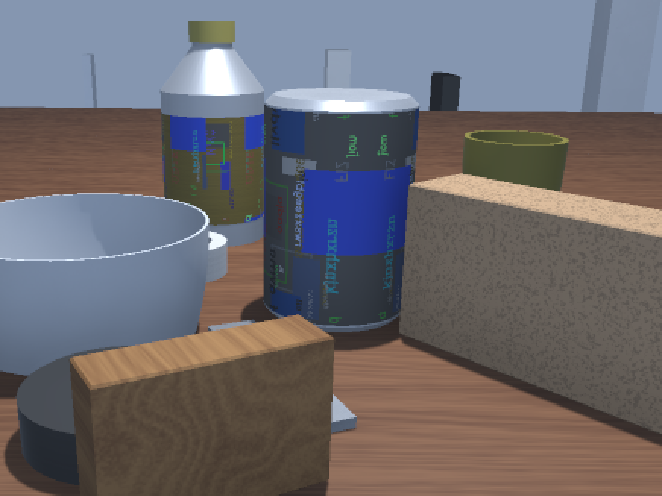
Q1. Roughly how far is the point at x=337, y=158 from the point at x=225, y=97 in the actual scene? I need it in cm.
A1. 16.0 cm

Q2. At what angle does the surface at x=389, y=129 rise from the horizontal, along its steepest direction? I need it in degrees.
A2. 90°

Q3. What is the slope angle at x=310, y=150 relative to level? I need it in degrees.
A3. 90°

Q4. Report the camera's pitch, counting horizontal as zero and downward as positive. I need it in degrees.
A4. 16°

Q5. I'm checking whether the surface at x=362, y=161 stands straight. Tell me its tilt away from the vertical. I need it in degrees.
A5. 0°

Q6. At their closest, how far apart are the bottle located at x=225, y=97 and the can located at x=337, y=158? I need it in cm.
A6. 9.0 cm

